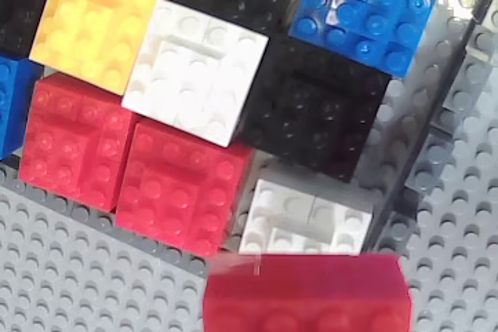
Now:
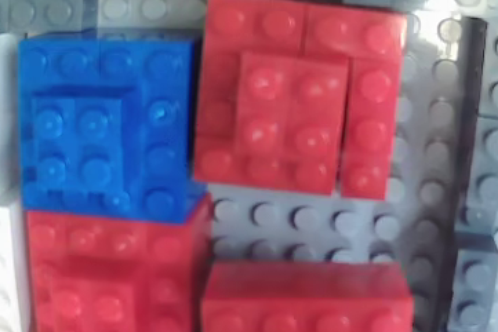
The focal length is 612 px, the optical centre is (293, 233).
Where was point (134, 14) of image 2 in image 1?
out of view
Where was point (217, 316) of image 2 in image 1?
moved
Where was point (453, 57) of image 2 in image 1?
out of view
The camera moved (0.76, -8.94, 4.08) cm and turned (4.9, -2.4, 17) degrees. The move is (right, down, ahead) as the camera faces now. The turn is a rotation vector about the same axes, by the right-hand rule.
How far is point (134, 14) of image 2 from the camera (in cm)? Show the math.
Same point in image 1: out of view, so can't triangulate
Depth by eye ≈ 12.6 cm
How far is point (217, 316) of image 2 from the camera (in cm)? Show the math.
Same point in image 1: it moved, so can't triangulate
Depth by eye ≈ 10.8 cm
